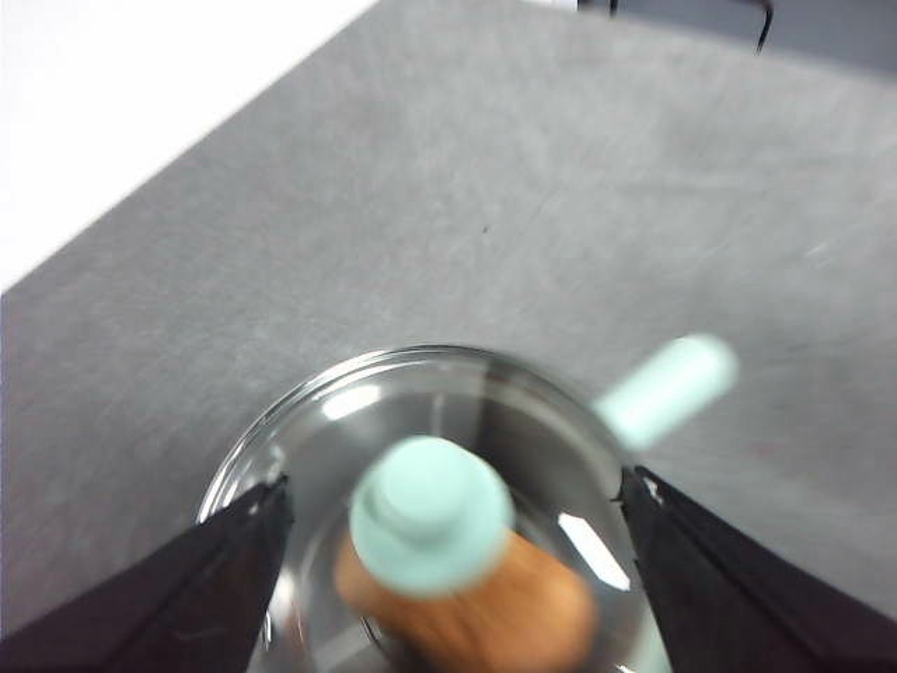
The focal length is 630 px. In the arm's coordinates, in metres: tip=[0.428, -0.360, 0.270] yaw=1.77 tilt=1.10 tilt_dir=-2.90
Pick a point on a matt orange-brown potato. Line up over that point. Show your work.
Matt orange-brown potato: at (485, 609)
Spot straight below the gripper: (491, 659)
Gap right in the picture ≈ -0.001 m
Gap up in the picture ≈ 0.014 m
Picture right, in the arm's axes = (cos(yaw), sin(yaw)) = (cos(1.77), sin(1.77)) = (-0.198, 0.980)
Picture up, in the arm's axes = (-sin(yaw), cos(yaw)) = (-0.980, -0.198)
Move = gap right × picture right + gap up × picture up = -0.001 × (-0.198, 0.980) + 0.014 × (-0.980, -0.198) = (-0.014, -0.004) m
New position = tip + move = (0.428, -0.360) + (-0.014, -0.004) = (0.414, -0.364) m
Distance to move = √((-0.014)² + (-0.004)²) = 0.015 m
Lined up already (within 0.02 m)? 0.015 < 0.02, so yes
